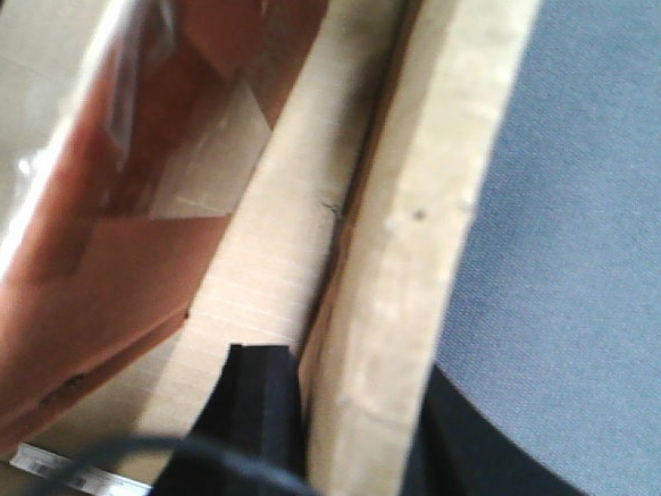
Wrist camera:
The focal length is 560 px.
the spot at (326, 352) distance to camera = 88 millimeters
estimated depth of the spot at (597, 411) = 260 millimeters
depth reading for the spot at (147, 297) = 175 millimeters
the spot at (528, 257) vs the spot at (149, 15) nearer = the spot at (149, 15)
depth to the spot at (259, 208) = 257 millimeters
